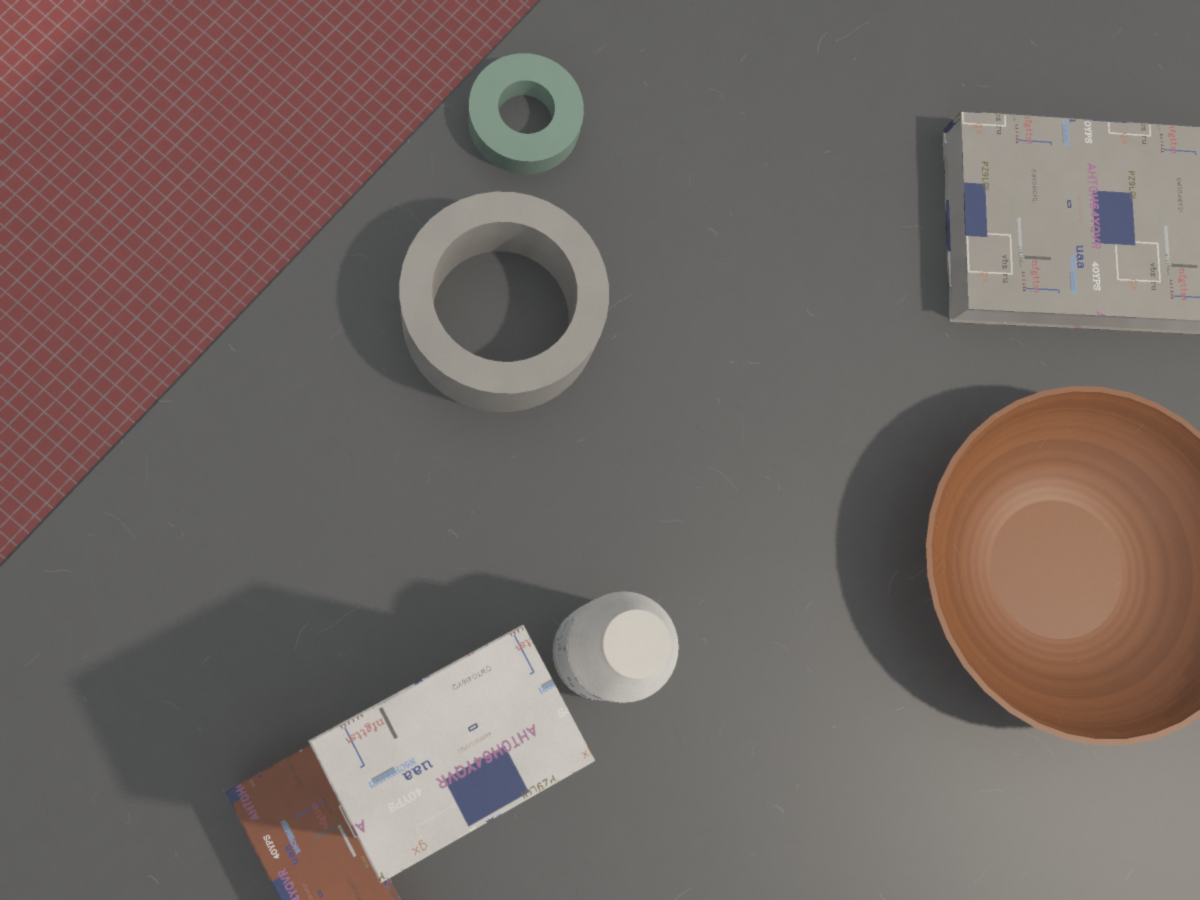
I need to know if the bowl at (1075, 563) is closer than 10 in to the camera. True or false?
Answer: False.
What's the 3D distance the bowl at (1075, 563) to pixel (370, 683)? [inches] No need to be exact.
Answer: 16 in.
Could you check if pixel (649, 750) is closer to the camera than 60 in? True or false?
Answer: True.
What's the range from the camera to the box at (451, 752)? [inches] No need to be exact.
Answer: 20 in.
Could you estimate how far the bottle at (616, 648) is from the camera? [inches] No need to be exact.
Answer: 23 in.
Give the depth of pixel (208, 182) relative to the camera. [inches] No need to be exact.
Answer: 63 in.
